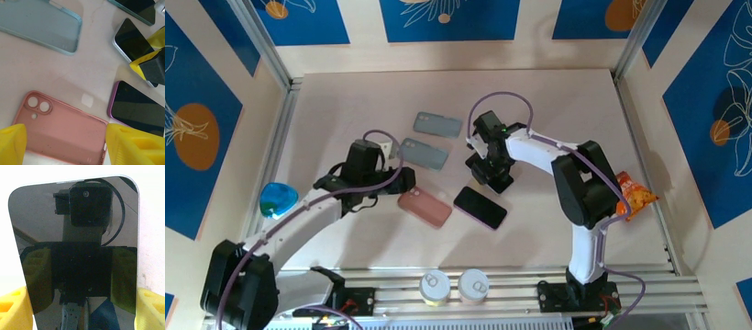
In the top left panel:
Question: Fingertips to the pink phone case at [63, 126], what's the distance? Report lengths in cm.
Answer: From the end effector fingertips to the pink phone case at [63, 126] it is 11.6 centimeters.

